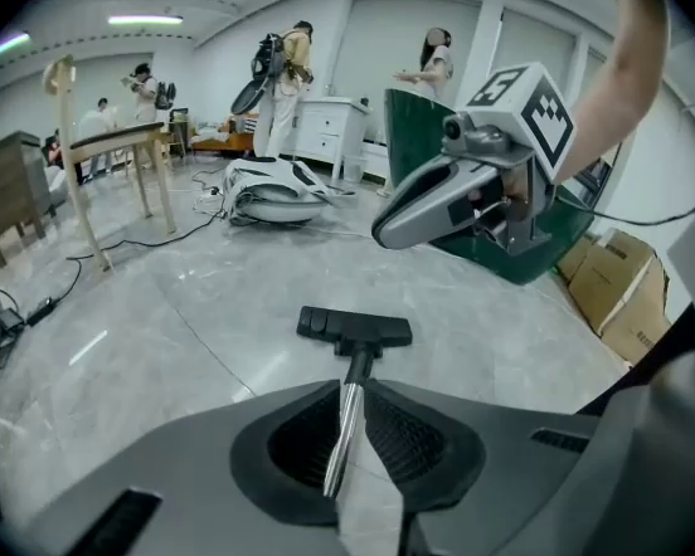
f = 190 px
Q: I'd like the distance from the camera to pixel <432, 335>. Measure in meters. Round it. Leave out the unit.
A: 0.45
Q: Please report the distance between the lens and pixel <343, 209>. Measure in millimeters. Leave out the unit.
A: 1089
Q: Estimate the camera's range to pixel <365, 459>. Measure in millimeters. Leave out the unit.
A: 219
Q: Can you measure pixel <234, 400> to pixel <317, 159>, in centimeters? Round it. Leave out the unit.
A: 220
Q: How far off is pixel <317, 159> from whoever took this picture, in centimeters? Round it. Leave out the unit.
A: 187
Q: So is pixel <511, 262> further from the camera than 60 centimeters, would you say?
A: yes
